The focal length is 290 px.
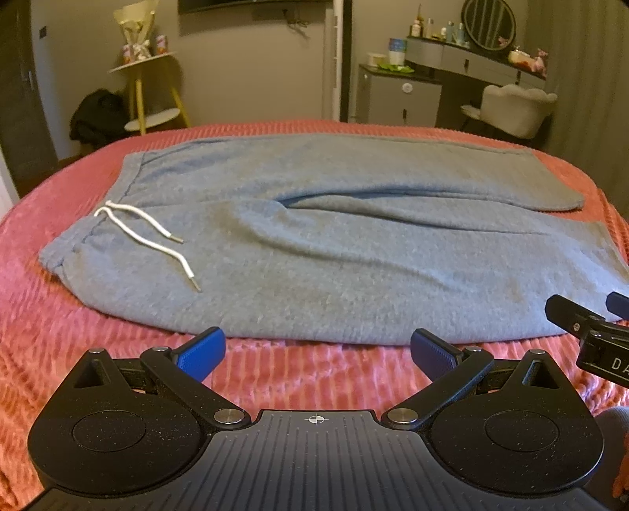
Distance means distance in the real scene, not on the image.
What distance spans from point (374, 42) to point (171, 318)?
2.012m

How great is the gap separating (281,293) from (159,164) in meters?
0.391

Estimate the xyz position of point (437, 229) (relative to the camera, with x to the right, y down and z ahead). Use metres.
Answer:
(0.157, -0.039, 0.371)

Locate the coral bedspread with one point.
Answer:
(47, 338)

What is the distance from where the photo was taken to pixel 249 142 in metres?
0.536

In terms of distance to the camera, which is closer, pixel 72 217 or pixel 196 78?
pixel 72 217

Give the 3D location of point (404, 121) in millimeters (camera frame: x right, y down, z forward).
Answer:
(512, -828, 1585)

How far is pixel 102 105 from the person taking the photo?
1.343m

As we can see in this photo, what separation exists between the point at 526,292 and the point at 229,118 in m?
2.068

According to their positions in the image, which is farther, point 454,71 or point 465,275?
point 454,71

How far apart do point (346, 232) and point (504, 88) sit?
1629mm

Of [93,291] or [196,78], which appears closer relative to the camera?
[93,291]

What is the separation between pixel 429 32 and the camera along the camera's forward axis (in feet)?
4.666

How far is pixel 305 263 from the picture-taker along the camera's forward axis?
32.1cm

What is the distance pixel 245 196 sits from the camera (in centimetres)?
40.7

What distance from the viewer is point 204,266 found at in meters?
0.316

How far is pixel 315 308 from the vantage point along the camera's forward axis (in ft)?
0.927

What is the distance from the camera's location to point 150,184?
443 millimetres
